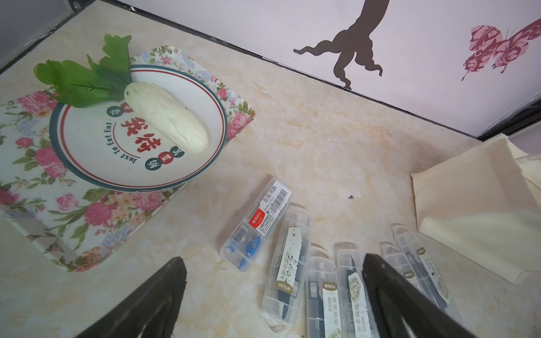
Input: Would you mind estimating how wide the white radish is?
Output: 4.2 cm
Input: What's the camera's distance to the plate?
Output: 22.7 cm
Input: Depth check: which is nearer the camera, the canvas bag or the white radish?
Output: the white radish
